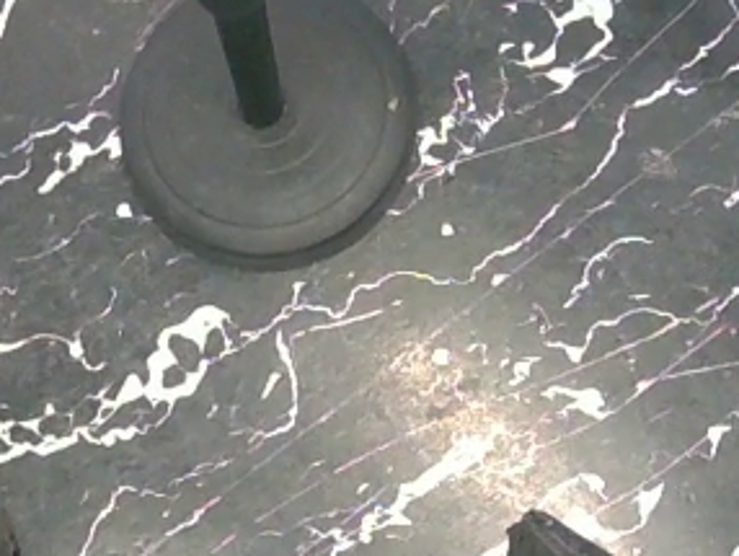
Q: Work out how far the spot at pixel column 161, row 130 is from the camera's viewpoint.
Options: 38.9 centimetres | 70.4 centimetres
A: 38.9 centimetres
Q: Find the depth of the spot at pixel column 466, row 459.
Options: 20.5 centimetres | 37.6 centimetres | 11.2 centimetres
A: 37.6 centimetres
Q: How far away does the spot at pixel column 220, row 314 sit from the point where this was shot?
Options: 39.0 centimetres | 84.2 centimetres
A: 39.0 centimetres
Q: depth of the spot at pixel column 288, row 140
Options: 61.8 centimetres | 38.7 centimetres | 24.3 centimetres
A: 38.7 centimetres
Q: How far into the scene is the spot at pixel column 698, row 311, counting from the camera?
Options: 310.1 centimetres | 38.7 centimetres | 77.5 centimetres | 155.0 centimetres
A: 38.7 centimetres
